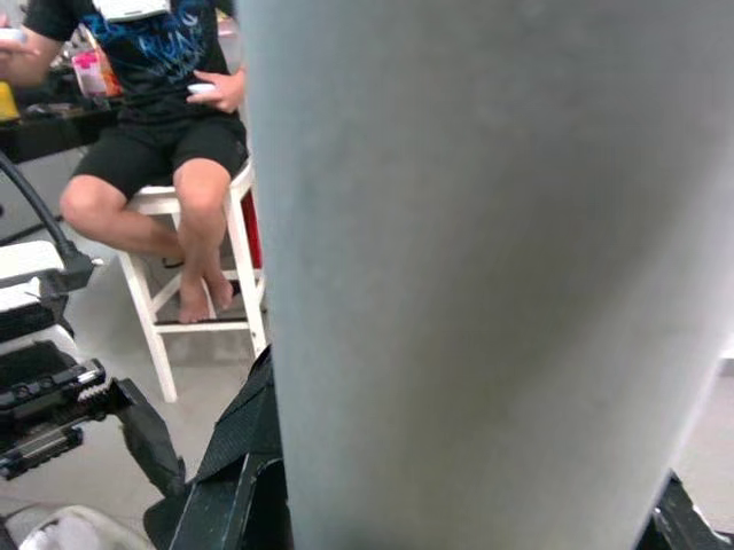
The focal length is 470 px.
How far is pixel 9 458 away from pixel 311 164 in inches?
10.33

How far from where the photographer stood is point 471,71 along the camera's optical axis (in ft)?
0.12

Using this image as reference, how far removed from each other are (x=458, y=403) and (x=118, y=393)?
0.26 metres

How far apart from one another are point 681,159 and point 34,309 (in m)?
0.27

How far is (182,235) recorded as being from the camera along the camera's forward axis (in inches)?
40.84

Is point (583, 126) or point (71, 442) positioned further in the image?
point (71, 442)

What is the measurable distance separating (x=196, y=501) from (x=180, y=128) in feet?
3.71

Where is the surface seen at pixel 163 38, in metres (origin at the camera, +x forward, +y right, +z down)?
(0.986, -0.440, -0.492)

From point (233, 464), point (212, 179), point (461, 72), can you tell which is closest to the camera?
point (461, 72)

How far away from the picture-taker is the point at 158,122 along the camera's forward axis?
103.6 cm

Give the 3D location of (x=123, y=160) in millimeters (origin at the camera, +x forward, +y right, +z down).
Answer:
(968, -517, -223)

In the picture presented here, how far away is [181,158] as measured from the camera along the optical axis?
3.321 ft

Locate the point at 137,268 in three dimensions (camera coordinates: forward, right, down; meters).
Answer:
(1.095, -0.552, 0.005)

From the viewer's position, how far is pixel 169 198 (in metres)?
1.00

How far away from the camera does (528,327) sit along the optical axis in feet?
0.14

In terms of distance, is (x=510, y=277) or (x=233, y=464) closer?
(x=510, y=277)

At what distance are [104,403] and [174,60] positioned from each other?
970mm

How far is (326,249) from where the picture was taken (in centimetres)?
4.6

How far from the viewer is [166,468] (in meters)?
0.22

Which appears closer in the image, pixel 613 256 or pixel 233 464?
pixel 613 256

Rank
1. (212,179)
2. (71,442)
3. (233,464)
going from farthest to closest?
(212,179)
(71,442)
(233,464)

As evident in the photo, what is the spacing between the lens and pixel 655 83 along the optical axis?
0.04m
